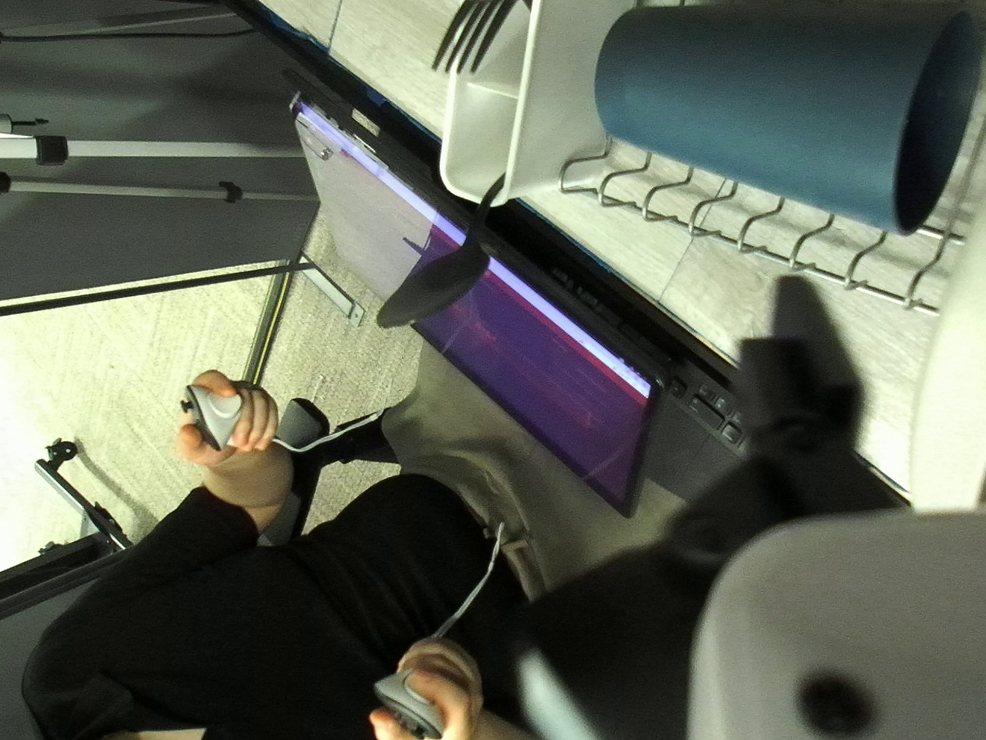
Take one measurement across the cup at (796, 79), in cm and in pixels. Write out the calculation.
True size ≈ 16.0 cm
Endpoints: (615, 24), (963, 131)
Apparent size = √((963 − 615)² + (131 − 24)²) = 364 px
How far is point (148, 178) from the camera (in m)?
1.279
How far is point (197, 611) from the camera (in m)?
0.800
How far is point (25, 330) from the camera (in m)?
2.833
